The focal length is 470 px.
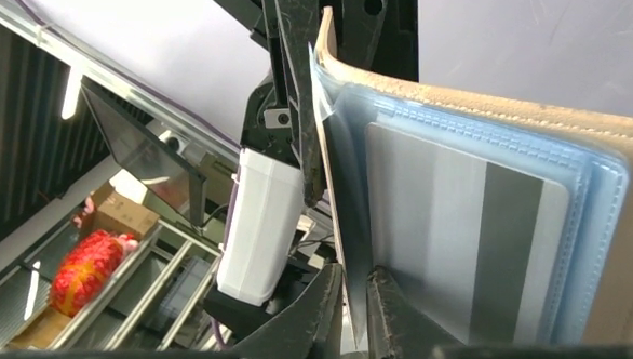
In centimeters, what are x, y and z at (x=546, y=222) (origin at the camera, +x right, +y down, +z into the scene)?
(4.9, 0.9, 9.5)

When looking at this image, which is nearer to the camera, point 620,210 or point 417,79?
point 620,210

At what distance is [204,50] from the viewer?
706mm

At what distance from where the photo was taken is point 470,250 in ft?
0.37

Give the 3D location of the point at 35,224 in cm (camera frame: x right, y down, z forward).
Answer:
(-234.9, 38.8, 412.4)

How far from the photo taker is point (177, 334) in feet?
12.98

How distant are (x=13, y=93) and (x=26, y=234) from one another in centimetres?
137.7

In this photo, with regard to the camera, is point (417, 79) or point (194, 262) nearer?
point (417, 79)

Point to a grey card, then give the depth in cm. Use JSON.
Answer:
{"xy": [471, 243], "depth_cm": 11.1}

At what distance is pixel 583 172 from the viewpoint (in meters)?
0.09

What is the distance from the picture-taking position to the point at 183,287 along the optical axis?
4240 mm

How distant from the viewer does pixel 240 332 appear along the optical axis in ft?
1.54

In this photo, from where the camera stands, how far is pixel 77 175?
452.5 centimetres

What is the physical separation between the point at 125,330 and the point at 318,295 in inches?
166.91

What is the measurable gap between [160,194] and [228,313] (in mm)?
461

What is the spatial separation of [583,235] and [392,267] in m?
0.06

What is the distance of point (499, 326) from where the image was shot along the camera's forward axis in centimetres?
11.6

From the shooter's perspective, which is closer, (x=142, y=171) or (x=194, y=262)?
(x=142, y=171)
